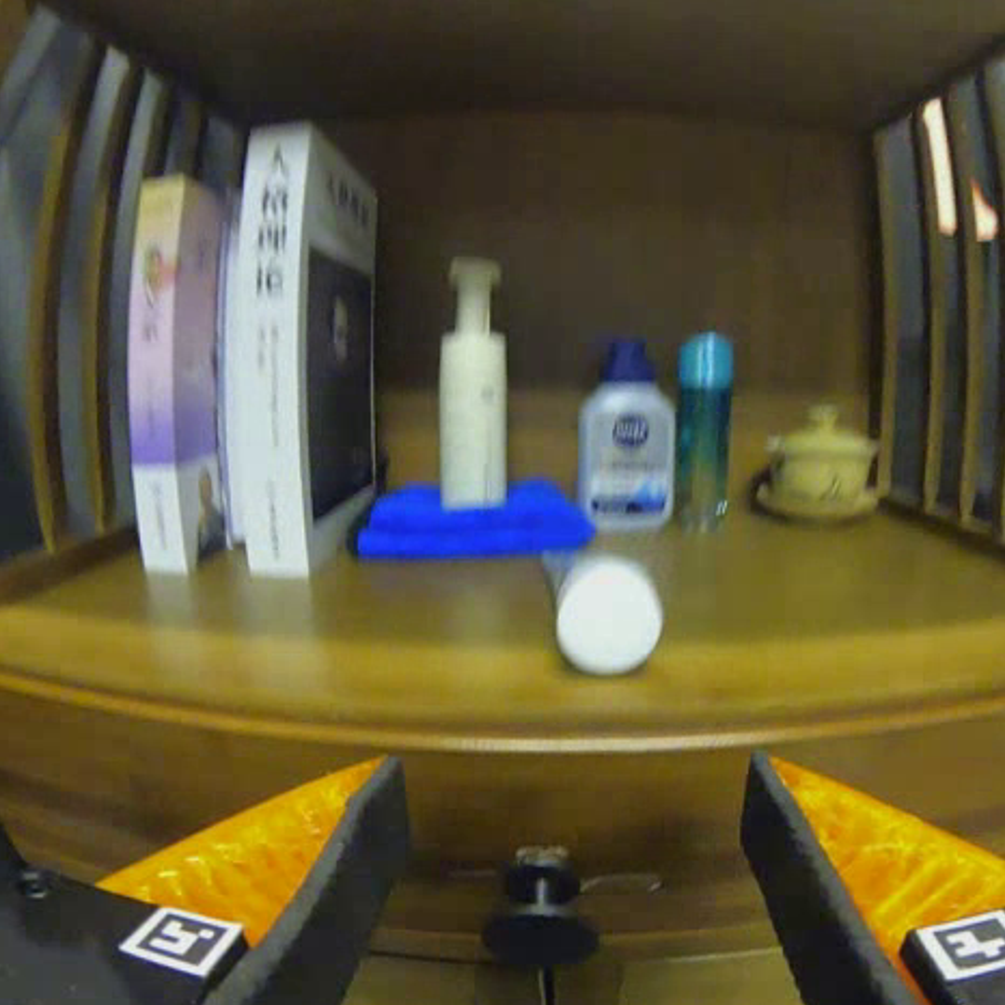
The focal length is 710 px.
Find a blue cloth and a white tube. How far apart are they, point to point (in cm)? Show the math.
Blue cloth: pixel (535, 525), depth ~ 39.5 cm
White tube: pixel (611, 611), depth ~ 22.4 cm
Offset across the image ~ 4.6 cm
Depth offset = 39.5 - 22.4 = 17.1 cm
Distance = sqrt(offset across the image**2 + depth offset**2) = sqrt(4.6**2 + 17.1**2) = 17.7 cm
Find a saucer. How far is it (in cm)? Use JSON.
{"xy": [850, 510], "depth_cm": 46.3}
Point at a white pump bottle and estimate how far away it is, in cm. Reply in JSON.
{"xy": [466, 406], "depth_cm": 42.9}
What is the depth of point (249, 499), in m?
0.327
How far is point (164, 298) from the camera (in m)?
0.295
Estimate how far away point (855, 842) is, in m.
0.105
